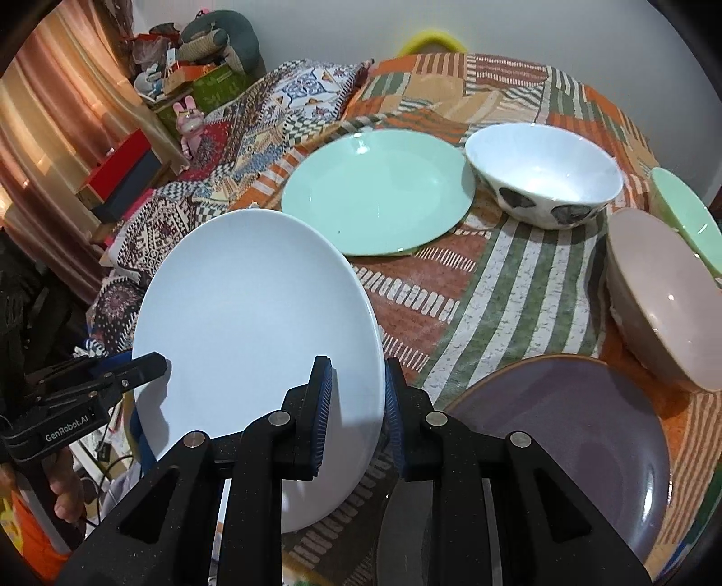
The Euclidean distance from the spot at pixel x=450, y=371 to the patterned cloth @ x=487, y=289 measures 6.1 centimeters.
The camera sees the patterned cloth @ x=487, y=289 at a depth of 17.1 centimeters.
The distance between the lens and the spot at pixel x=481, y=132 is 20.8 centimeters.
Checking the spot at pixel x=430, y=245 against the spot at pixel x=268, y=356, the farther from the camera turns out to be the spot at pixel x=430, y=245.
